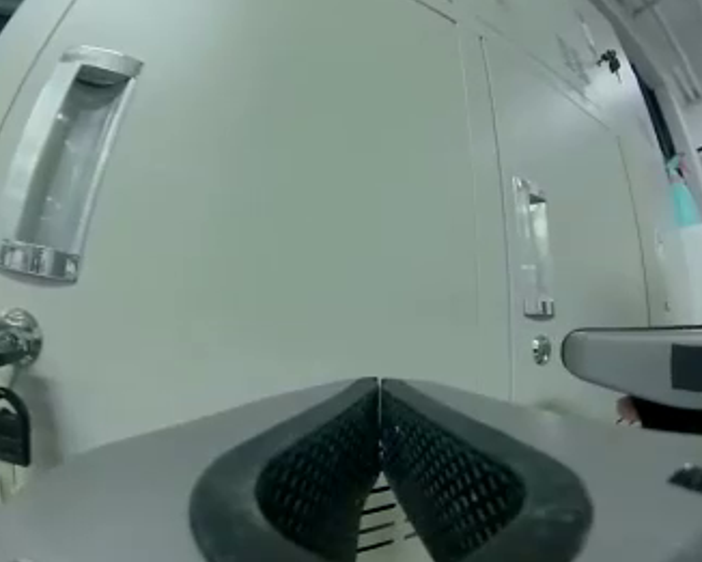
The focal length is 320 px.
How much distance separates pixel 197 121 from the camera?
0.13 metres

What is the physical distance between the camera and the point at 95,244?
0.11 meters

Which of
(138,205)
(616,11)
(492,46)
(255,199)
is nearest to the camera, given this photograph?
(138,205)

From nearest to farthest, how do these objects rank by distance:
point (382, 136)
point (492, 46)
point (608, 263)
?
point (382, 136)
point (492, 46)
point (608, 263)

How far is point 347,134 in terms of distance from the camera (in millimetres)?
162

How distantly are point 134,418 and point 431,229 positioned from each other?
0.553 ft

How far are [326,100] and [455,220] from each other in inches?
4.12

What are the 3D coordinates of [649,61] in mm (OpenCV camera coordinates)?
(4579, -3190, 3037)

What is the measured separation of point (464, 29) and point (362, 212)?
0.22 m

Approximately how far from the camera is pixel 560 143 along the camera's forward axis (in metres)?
0.26

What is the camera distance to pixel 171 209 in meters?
0.12

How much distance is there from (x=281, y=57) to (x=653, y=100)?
6636 millimetres

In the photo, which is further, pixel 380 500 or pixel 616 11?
pixel 616 11

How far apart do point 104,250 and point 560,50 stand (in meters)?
0.52

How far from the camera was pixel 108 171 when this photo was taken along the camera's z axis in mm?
114

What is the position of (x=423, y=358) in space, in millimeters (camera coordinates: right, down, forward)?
(37, 42, 170)

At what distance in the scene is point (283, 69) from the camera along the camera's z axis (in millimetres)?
149

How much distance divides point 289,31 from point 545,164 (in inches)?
9.25

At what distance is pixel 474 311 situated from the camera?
0.619ft

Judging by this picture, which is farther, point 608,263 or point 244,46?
point 608,263

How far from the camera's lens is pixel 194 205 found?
12.8cm

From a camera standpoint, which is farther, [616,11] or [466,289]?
[616,11]

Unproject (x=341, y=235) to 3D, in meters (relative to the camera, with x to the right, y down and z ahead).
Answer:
(-0.005, -0.022, 0.156)
